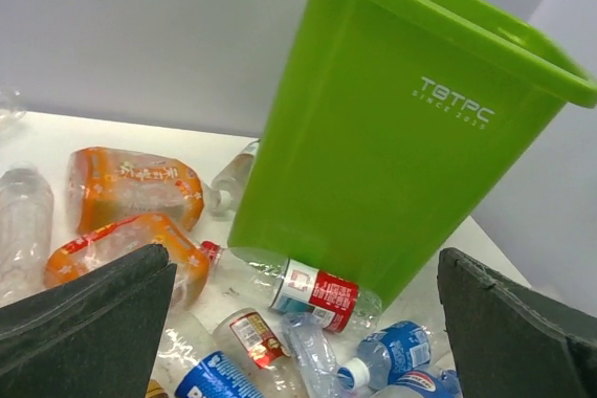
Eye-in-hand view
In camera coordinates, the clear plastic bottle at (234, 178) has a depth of 65.6 cm.
